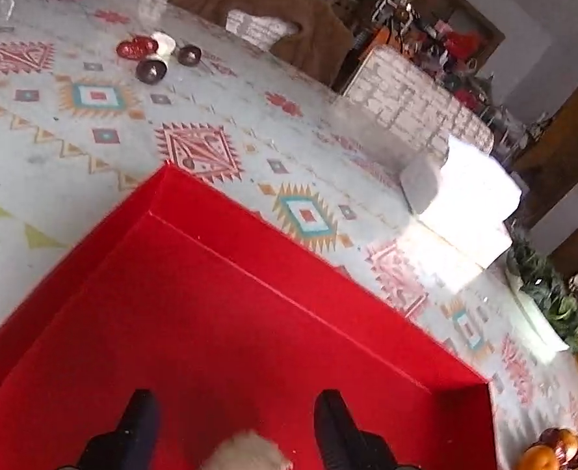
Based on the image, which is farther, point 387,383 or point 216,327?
point 387,383

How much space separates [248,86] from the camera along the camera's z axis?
443mm

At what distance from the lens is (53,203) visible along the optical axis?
0.576 ft

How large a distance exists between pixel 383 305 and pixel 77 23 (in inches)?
16.66

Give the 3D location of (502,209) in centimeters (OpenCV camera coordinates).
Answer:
(27.4, -4.0, 46.0)

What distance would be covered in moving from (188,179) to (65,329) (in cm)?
9.2

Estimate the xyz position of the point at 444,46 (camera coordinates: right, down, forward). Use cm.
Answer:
(124.5, -150.6, 274.3)

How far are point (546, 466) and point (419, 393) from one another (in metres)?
0.135

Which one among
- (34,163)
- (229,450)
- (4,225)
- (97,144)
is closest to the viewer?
(229,450)

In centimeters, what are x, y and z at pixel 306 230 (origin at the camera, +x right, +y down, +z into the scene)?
(1.2, -0.3, 28.4)

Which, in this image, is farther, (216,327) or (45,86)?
(45,86)

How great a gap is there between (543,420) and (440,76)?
9.654 ft

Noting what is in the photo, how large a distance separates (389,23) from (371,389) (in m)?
2.725

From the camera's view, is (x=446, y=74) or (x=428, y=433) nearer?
(x=428, y=433)

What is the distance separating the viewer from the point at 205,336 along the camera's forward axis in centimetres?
16.9

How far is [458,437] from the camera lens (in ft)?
0.684

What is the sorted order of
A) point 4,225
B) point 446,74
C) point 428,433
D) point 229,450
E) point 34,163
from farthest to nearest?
point 446,74 > point 428,433 > point 34,163 > point 4,225 > point 229,450

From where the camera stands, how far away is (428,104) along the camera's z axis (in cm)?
88.3

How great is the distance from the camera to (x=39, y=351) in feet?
0.394

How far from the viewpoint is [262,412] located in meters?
0.158

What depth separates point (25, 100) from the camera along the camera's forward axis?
0.718ft

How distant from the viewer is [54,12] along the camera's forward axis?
35.6 centimetres

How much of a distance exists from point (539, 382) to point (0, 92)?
57.8 centimetres
